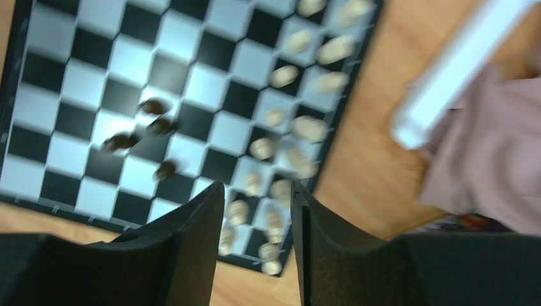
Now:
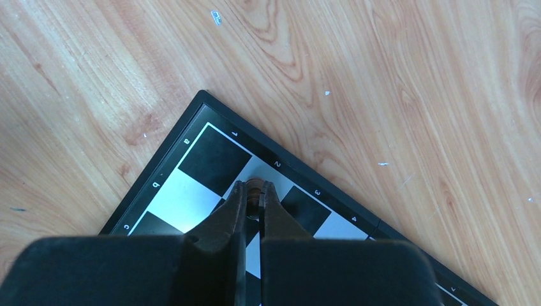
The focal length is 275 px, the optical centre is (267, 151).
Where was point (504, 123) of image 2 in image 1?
out of view
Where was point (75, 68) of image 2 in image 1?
out of view
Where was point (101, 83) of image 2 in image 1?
out of view
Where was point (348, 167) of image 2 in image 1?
out of view
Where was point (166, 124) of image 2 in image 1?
out of view
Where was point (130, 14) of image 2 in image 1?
out of view
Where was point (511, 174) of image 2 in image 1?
out of view
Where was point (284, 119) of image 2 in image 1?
out of view
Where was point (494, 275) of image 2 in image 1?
out of view
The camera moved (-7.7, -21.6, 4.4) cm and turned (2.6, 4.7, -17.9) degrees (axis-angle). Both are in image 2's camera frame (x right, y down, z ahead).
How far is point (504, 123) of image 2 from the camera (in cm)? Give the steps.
Same point in image 1: out of view, so can't triangulate
Estimated depth ≈ 19.6 cm
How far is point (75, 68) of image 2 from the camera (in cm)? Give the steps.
Same point in image 1: out of view, so can't triangulate
Estimated depth ≈ 16.0 cm
